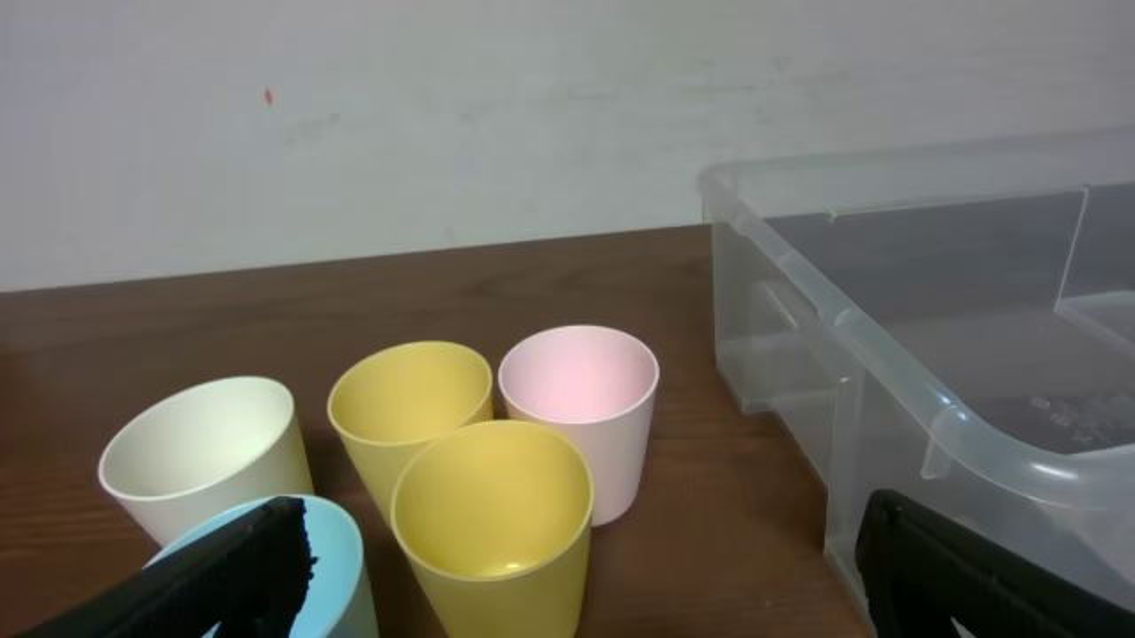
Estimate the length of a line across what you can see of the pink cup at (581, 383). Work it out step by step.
Physical span: about 8.5 cm
Opposite edges: (541, 332), (643, 464)
Span in pixels = sqrt((643 - 541)^2 + (464 - 332)^2) = 167 px
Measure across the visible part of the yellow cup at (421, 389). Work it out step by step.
Physical span: about 7.7 cm
Opposite edges: (351, 462), (463, 348)
Span in pixels = sqrt((463 - 351)^2 + (462 - 348)^2) = 160 px
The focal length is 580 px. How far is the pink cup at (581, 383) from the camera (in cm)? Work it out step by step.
Distance from the camera = focal length * physical span / span in pixels = 580 * 8.5 / 167 = 29.5 cm
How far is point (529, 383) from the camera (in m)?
0.304
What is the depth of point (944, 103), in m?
0.574
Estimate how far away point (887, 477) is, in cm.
21.8
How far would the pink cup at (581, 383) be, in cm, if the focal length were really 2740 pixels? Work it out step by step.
Distance from the camera = focal length * physical span / span in pixels = 2740 * 8.5 / 167 = 139.5 cm
